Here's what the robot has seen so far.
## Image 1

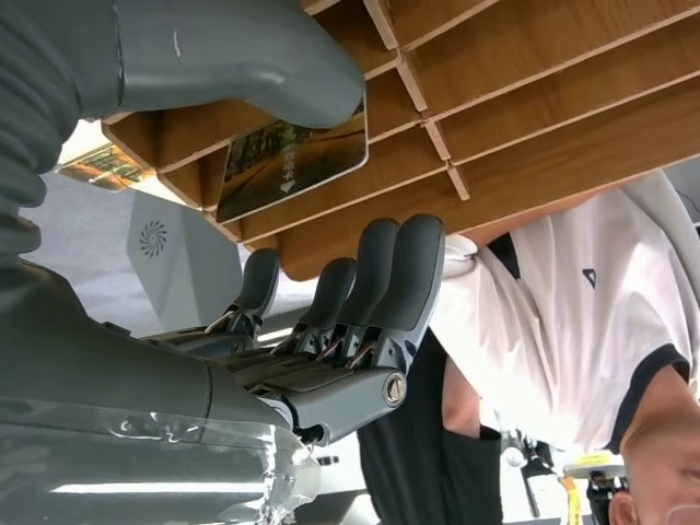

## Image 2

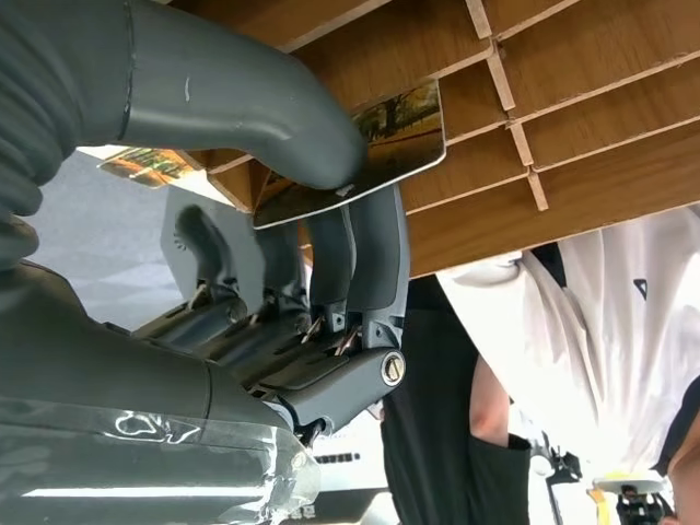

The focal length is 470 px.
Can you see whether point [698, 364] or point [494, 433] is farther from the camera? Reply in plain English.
That would be point [494, 433].
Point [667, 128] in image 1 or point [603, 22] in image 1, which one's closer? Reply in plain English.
Looks like point [603, 22] in image 1.
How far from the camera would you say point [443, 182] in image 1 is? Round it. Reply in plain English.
8 in from the camera.
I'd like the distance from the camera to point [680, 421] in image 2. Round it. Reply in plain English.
Its depth is about 18 in.
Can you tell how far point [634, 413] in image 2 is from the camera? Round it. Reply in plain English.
It's roughly 18 in from the lens.
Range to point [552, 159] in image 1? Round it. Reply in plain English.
About 7 in from the camera.
